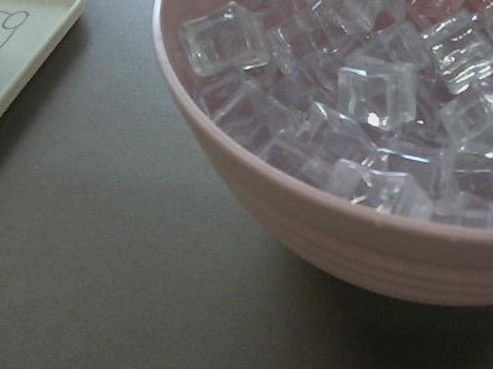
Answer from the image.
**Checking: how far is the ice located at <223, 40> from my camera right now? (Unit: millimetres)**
~204mm

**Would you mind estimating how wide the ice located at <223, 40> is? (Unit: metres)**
~0.020m

